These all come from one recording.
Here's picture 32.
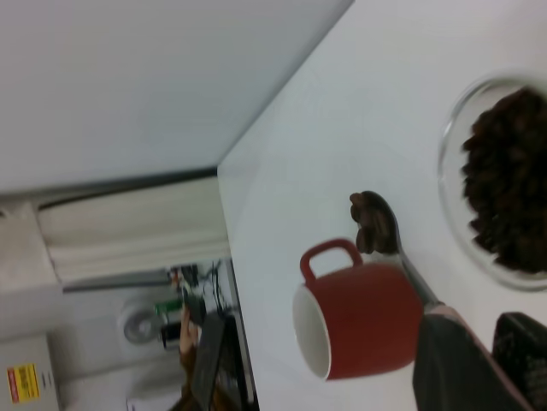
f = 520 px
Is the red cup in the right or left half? right
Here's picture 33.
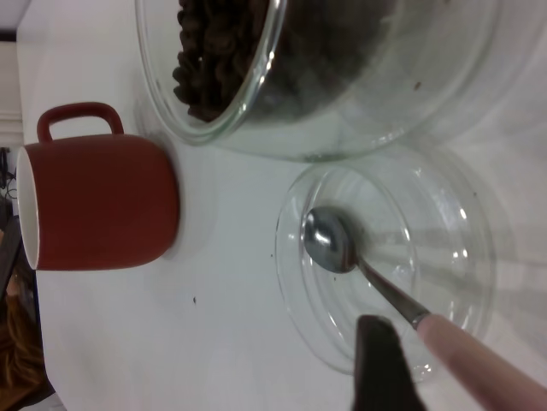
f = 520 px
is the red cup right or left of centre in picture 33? left
